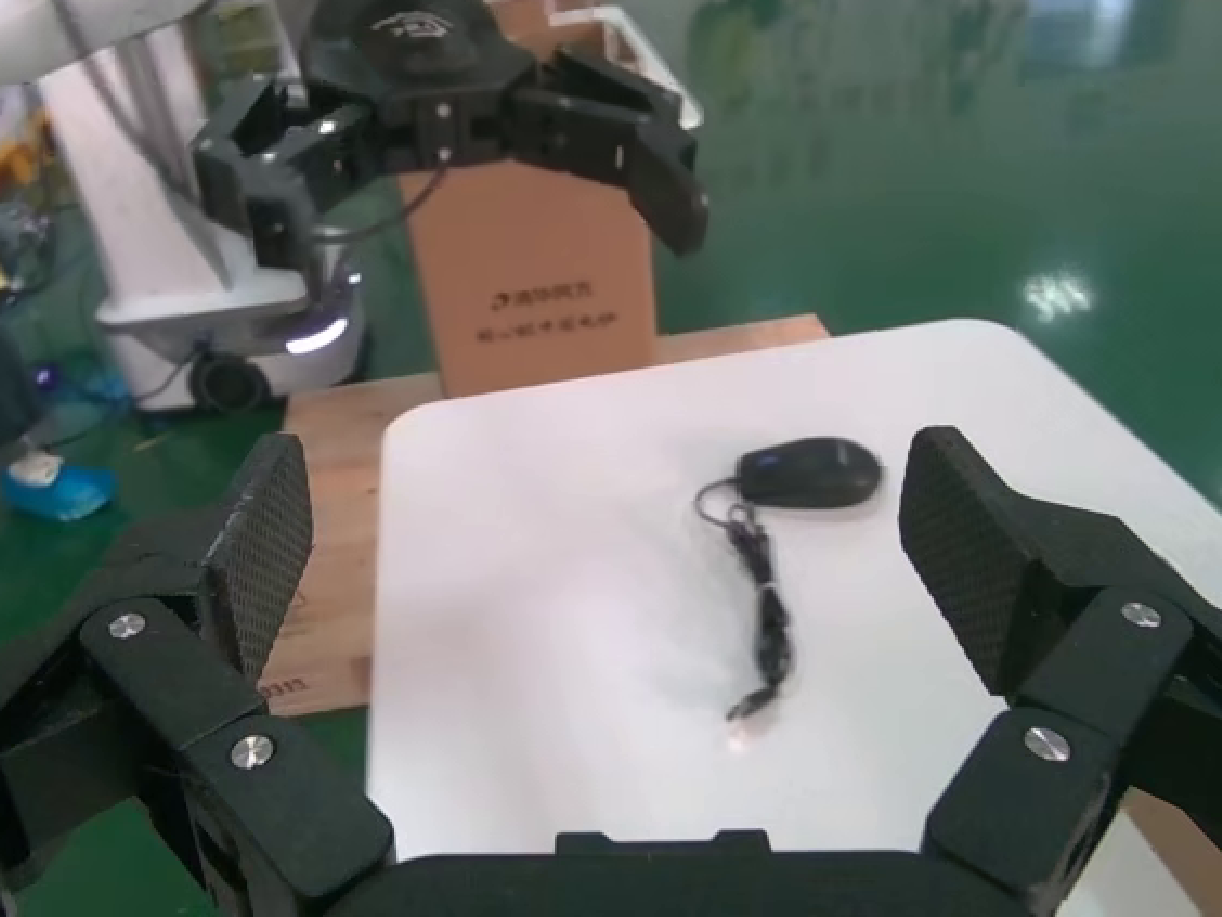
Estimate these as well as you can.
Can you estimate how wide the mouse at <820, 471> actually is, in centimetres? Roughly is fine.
Roughly 5 cm.
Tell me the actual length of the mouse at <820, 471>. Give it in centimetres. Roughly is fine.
Approximately 10 cm.
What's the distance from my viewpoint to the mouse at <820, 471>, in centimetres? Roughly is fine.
Approximately 66 cm.
